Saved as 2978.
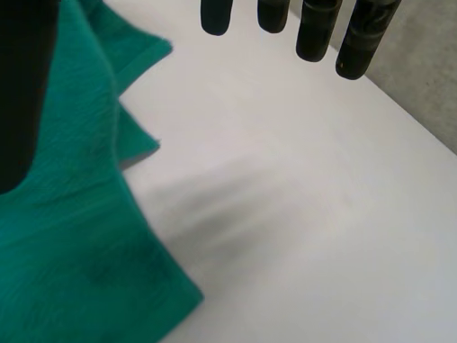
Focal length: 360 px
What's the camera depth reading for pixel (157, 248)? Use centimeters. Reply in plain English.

The depth is 26.2 cm.

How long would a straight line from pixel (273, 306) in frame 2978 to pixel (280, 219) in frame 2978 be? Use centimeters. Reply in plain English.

Approximately 8.6 cm.

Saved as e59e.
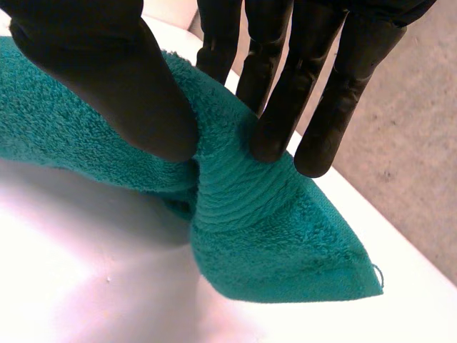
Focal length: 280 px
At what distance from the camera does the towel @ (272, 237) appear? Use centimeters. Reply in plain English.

About 14.9 cm from the camera.

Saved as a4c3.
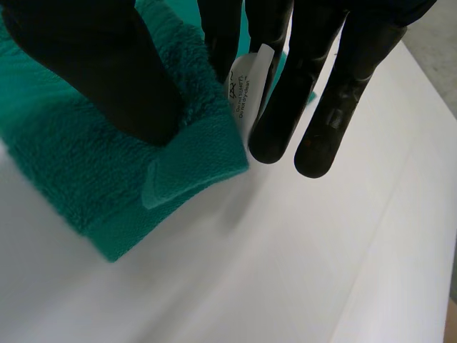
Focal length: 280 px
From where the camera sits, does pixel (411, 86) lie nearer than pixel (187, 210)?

No

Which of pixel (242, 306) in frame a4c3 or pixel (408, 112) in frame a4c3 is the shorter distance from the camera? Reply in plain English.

Pixel (242, 306) in frame a4c3.

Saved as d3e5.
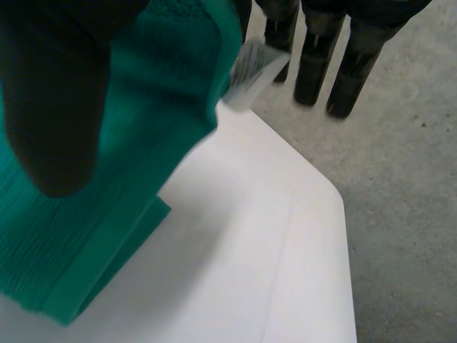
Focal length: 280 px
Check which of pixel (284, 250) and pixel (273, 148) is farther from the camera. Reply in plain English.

I think pixel (273, 148).

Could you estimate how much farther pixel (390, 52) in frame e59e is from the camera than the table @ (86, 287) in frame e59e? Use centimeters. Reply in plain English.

That's about 39.9 cm.

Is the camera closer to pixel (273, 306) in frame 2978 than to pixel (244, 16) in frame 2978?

Yes

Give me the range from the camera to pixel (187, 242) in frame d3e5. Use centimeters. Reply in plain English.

About 26.0 cm from the camera.

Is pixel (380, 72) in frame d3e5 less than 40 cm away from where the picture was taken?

No

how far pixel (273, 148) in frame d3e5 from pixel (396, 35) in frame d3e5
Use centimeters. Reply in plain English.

Estimated: 29.5 cm.

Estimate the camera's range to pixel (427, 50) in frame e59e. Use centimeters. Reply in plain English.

Its depth is about 56.9 cm.

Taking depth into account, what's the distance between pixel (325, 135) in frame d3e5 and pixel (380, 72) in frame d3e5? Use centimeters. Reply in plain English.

About 15.5 cm.

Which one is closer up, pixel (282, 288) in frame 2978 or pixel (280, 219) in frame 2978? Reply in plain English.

Going with pixel (282, 288) in frame 2978.

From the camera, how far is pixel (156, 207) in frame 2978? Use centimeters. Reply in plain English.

Somewhere near 28.8 cm.

